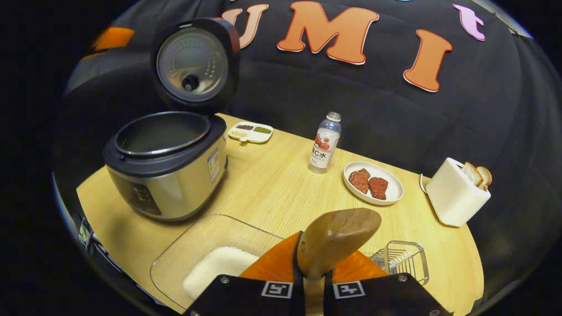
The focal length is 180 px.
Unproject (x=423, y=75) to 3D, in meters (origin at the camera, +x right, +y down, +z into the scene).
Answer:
(0.496, -0.347, 0.412)

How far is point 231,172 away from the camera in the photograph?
18.81 inches

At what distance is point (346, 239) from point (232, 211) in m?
0.328

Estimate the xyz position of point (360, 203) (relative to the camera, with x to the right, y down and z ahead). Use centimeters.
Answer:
(20.2, 13.6, 41.3)

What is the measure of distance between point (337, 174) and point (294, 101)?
1.247 feet

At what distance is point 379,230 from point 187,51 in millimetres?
590

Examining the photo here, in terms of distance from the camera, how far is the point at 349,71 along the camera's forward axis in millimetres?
534

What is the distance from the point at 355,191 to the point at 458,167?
1.155 feet

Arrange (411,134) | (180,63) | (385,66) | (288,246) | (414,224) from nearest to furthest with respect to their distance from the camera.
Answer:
(288,246) < (180,63) < (414,224) < (385,66) < (411,134)

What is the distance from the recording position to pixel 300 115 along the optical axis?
2.345ft

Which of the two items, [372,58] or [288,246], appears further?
[372,58]

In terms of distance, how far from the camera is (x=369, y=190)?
0.457m

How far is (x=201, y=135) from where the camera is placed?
284mm

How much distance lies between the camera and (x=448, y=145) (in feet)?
1.603

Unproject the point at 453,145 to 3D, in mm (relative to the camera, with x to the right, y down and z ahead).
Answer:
(714, -62, 473)

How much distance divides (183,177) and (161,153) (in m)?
0.054

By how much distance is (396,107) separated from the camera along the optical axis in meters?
0.528

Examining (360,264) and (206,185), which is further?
(206,185)

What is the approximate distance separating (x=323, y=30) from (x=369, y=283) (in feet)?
2.441

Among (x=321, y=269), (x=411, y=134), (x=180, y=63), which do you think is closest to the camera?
(x=321, y=269)

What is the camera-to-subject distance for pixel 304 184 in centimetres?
47.1

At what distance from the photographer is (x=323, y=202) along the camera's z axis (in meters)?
0.409

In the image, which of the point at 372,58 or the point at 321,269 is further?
the point at 372,58
